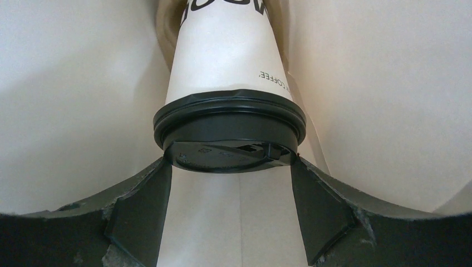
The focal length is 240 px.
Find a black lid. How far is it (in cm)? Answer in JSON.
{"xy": [226, 132], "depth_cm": 12.1}
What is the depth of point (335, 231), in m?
0.08
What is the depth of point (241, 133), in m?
0.12
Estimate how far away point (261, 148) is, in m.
0.13
